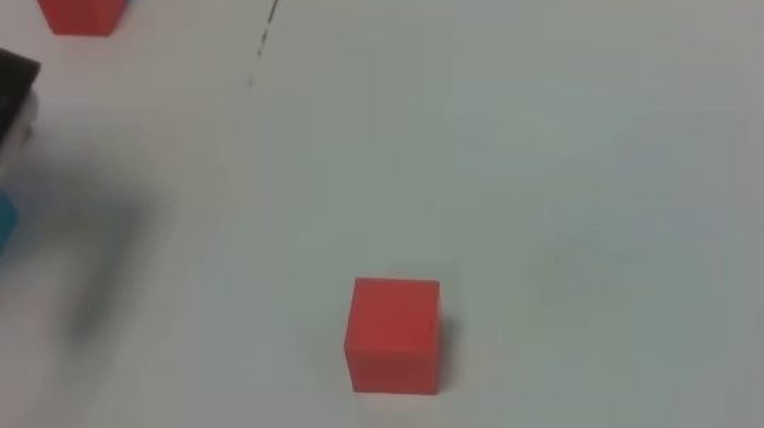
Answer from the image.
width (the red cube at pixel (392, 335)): 43 mm
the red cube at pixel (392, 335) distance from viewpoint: 385 mm
